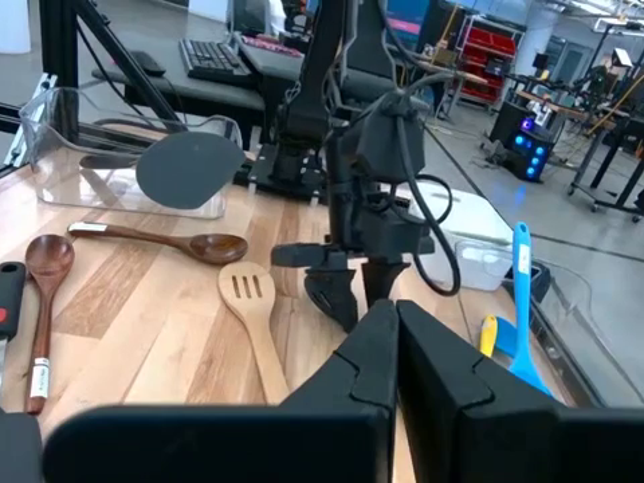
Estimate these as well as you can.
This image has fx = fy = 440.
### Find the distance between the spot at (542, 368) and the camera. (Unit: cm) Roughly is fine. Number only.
50

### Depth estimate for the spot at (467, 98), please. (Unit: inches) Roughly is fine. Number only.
209

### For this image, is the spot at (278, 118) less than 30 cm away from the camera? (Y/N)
N

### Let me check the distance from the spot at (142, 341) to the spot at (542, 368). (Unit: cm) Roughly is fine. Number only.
44

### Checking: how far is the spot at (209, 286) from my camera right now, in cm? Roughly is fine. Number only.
50

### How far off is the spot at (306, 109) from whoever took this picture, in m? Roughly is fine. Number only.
0.68

